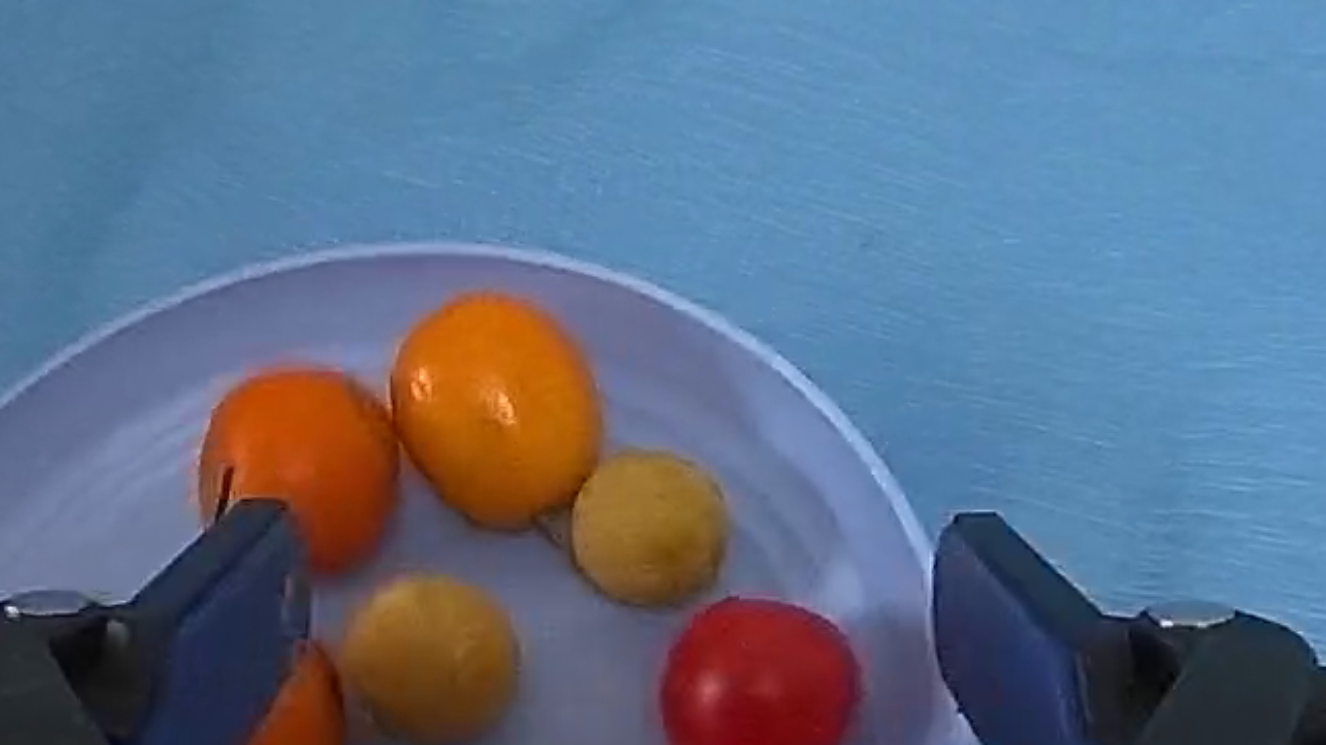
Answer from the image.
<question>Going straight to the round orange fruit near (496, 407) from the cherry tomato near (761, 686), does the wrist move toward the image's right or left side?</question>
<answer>Left.</answer>
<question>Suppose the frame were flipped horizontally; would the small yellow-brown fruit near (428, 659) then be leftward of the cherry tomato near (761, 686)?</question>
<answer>No.</answer>
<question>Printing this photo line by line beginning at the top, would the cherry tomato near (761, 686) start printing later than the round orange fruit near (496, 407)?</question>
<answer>Yes.</answer>
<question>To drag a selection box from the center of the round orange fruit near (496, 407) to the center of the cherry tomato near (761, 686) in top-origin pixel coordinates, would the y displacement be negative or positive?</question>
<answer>Positive.</answer>
